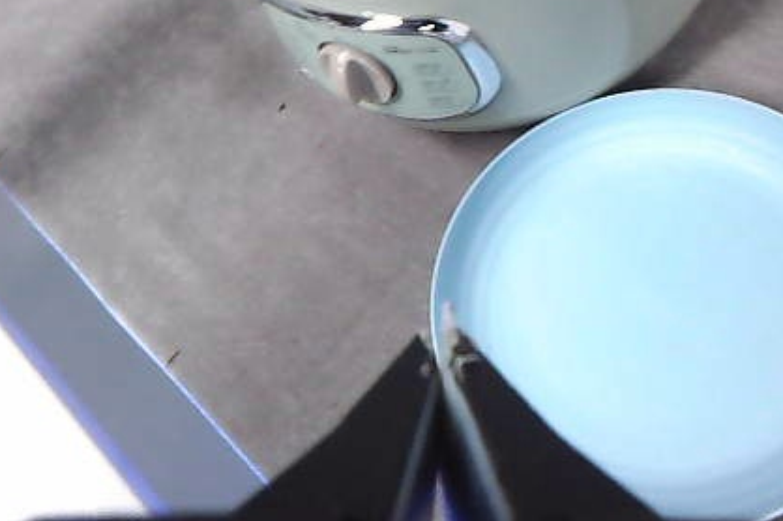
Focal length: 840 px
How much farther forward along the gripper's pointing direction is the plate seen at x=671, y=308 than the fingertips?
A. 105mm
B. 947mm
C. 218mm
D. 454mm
C

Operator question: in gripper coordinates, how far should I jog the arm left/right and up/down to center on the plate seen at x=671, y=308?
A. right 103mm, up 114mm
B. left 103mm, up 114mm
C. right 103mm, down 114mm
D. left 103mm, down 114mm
C

